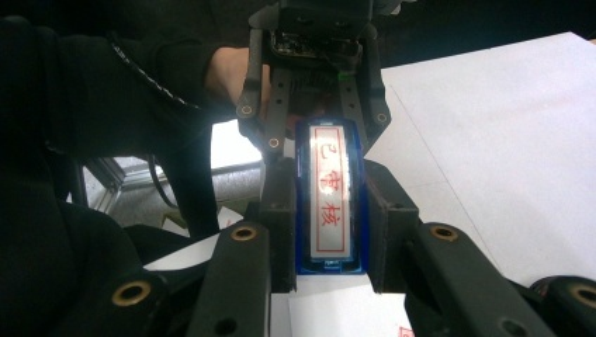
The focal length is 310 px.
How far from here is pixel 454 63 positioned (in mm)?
465

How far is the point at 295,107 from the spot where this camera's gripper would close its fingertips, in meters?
0.100

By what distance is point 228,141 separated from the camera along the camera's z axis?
61.35 inches

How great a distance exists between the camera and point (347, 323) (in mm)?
237

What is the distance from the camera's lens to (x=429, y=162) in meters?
0.338

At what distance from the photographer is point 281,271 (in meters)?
0.074

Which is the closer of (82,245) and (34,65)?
(34,65)

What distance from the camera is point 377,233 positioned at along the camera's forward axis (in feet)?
0.245

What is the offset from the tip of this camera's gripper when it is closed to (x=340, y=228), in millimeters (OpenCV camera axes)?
(3, 9, -32)

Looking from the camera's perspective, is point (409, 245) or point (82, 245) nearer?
point (409, 245)

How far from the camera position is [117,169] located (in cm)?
148.7

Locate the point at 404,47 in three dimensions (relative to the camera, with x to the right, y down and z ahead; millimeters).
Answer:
(400, -454, 1140)

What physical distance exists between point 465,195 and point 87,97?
0.377m

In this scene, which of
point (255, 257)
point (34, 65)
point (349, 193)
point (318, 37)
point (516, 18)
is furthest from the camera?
point (516, 18)

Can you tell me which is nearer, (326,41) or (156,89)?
(326,41)

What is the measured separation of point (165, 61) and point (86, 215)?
0.195 metres

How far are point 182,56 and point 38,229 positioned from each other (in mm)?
194

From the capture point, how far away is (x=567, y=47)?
0.442 metres

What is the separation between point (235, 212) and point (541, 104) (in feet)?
3.466

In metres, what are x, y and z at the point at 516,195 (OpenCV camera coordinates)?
(0.209, 0.027, 0.290)

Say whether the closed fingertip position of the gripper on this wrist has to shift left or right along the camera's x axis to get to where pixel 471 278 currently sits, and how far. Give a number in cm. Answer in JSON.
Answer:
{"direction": "right", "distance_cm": 2.3}

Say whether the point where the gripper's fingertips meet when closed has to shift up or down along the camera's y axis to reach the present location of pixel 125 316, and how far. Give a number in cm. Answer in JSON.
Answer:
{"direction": "down", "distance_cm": 1.7}

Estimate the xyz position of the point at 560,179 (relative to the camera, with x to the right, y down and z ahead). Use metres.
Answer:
(0.255, 0.011, 0.295)

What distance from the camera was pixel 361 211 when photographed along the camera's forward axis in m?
0.081

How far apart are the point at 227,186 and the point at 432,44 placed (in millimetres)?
992

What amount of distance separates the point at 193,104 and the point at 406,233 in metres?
0.263

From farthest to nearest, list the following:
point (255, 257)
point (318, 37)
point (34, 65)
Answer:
point (34, 65), point (318, 37), point (255, 257)
